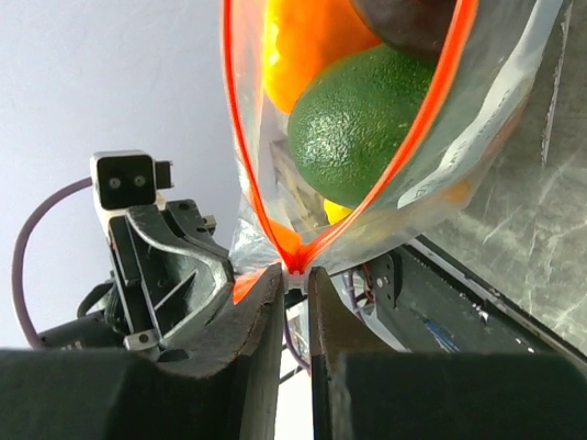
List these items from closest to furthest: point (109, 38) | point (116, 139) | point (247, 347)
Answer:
point (247, 347) → point (109, 38) → point (116, 139)

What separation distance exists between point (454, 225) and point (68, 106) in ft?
1.81

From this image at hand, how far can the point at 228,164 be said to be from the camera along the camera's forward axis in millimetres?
735

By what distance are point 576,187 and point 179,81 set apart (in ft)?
1.87

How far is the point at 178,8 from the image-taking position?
614 mm

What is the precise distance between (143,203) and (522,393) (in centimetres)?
33.8

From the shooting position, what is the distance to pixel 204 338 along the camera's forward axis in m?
0.09

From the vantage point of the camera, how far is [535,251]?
26.5 cm

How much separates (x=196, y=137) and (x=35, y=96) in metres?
0.22

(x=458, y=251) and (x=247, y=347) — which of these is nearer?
(x=247, y=347)

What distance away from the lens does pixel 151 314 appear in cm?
27.7

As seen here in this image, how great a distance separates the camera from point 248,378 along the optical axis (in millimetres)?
66

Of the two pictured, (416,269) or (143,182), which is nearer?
(143,182)

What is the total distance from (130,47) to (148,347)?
491 mm

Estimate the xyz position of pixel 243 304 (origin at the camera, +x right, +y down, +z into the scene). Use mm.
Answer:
(-12, 21, 106)

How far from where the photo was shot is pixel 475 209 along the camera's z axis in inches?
12.12

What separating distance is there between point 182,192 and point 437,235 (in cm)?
48.0

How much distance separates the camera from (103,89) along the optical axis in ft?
2.05

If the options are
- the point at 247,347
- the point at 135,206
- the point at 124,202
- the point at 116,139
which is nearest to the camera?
the point at 247,347

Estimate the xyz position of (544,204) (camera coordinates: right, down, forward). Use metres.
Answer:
(0.149, -0.009, 0.249)

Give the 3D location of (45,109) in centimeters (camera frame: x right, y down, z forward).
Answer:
(-34.4, -15.4, 60.9)

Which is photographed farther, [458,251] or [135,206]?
[458,251]

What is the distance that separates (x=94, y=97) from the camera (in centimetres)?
62.5
